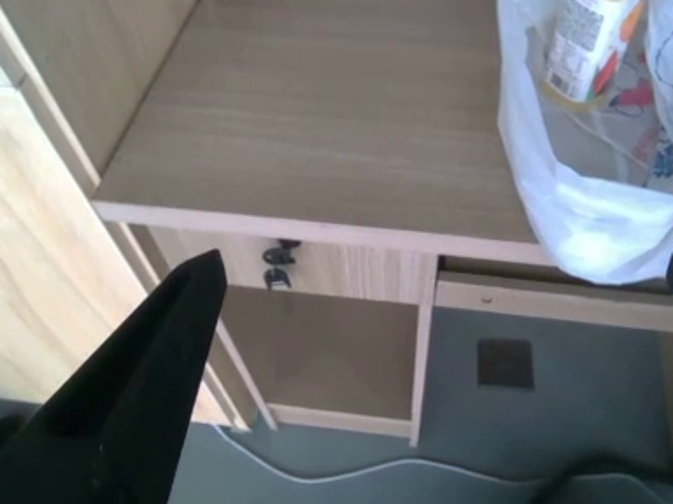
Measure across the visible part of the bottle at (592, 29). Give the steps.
Physical span ≈ 6.7 cm
Edge pixels: (558, 18), (628, 41)
Span in pixels = sqrt((628 - 558)^2 + (41 - 18)^2) = 74 px
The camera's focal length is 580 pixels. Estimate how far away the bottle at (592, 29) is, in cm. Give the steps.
Distance = focal length * physical span / span in pixels = 580 * 6.7 / 74 = 52.5 cm
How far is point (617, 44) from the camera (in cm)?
52.7
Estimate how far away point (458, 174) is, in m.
0.539
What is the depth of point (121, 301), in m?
0.693
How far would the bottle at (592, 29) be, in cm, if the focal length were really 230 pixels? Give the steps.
Distance = focal length * physical span / span in pixels = 230 * 6.7 / 74 = 20.8 cm
